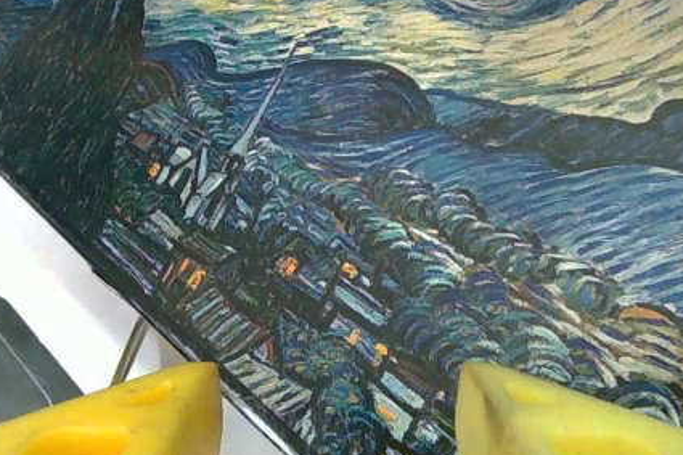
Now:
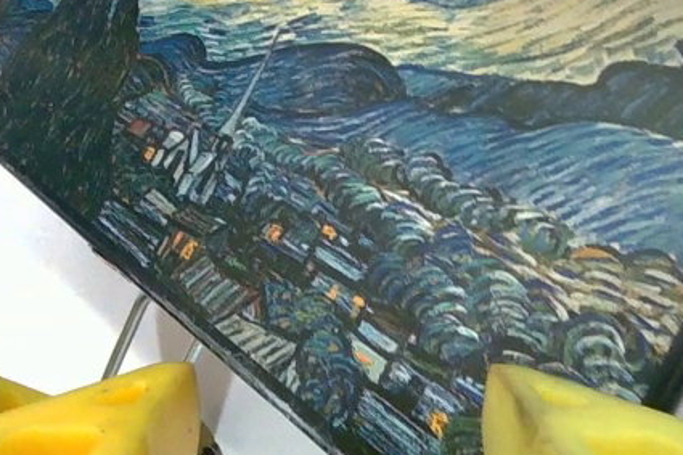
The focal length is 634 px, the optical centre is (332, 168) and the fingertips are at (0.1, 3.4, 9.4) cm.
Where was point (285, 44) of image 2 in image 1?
[302, 58]
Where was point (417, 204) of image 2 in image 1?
[447, 246]
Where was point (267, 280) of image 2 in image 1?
[281, 318]
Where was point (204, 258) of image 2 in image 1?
[213, 288]
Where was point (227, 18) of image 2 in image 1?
[239, 26]
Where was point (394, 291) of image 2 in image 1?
[421, 341]
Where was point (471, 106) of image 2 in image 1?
[509, 140]
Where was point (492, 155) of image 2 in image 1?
[532, 196]
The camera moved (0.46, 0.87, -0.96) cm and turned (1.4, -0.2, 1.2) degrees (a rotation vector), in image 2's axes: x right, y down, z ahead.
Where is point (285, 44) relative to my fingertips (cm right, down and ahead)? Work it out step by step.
In image 1: (302, 58)
Lens distortion: small
With the camera's turn undone = (302, 58) rotated by (-1.4, 0.2, -1.2) degrees = (302, 75)
Disparity in y = 75 - 44 = 31 px
Pixels from centre = 75 - 168 = -93 px
Depth = (focal length × move down - pixels from centre × move ahead) / disparity = (634 × 0.87 - (-93) × (-0.96)) / 31 = (551.58 - 89.28) / 31 = 462.3 / 31 = 14.9 cm
Right of the camera = (x - centre x) × depth / focal length = (285 - 332) × 14.9 / 634 = -1.1 cm
Down from the camera = (y - centre y) × depth / focal length = (44 - 168) × 14.9 / 634 = -2.9 cm
Offset = (right, down, depth) - fingertips = (-1.1, -2.9, 14.9) - (0.1, 3.4, 9.4) = (-1.2, -6.3, 5.5) cm
Between the fingers? no
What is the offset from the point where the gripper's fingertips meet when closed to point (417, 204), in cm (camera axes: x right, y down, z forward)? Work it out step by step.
In image 1: (447, 246)
Lens distortion: small
With the camera's turn undone = (447, 246) rotated by (-1.4, 0.2, -1.2) degrees = (451, 259)
Disparity in y = 259 - 204 = 55 px
Pixels from centre = 259 - 168 = 91 px
Depth = (focal length × move down - pixels from centre × move ahead) / disparity = (634 × 0.87 - 91 × (-0.96)) / 55 = (551.58 - (-87.36)) / 55 = 638.94 / 55 = 11.6 cm
Right of the camera = (x - centre x) × depth / focal length = (417 - 332) × 11.6 / 634 = 1.6 cm
Down from the camera = (y - centre y) × depth / focal length = (204 - 168) × 11.6 / 634 = 0.7 cm
Offset = (right, down, depth) - fingertips = (1.6, 0.7, 11.6) - (0.1, 3.4, 9.4) = (1.5, -2.7, 2.2) cm
Between the fingers? no
